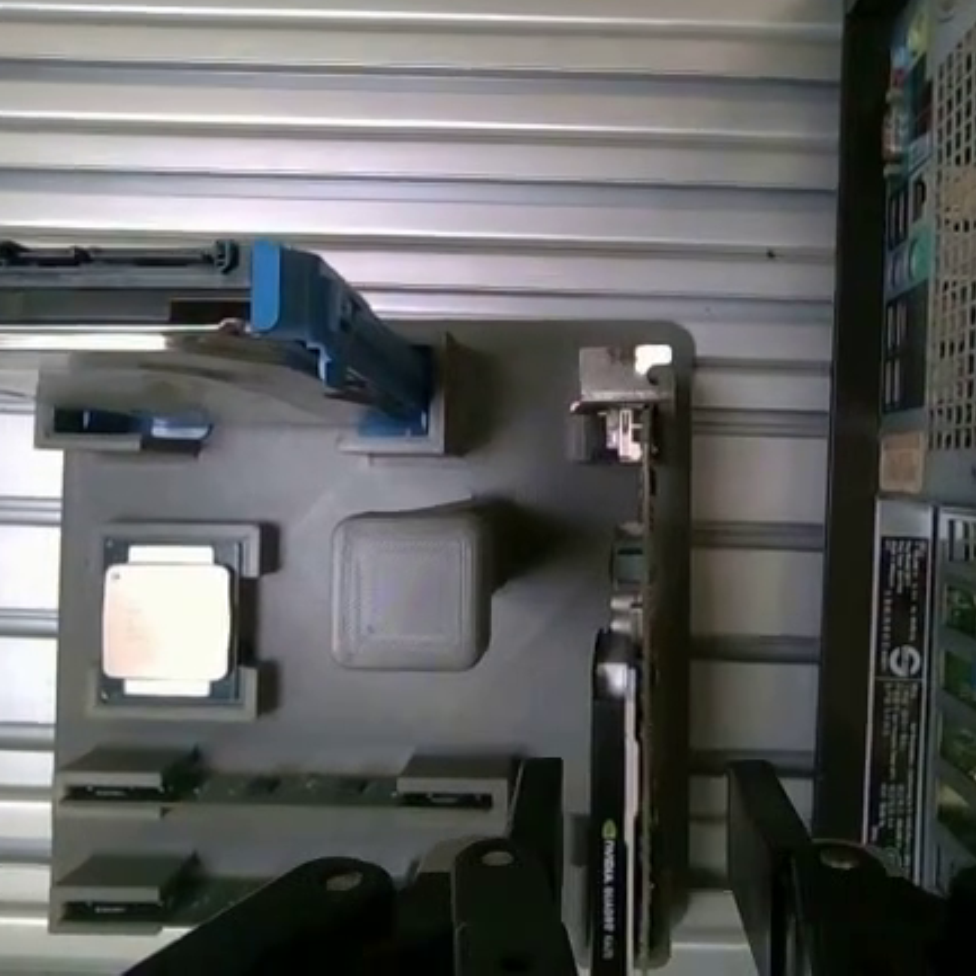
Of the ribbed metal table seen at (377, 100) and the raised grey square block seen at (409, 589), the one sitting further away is the ribbed metal table.
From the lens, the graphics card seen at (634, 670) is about 22.6cm away.
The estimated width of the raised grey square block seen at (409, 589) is 3.0cm.
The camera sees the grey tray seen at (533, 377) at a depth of 30.4cm.
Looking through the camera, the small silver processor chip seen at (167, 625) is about 28.5cm away.
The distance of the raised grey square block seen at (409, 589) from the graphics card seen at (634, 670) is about 8.4cm.
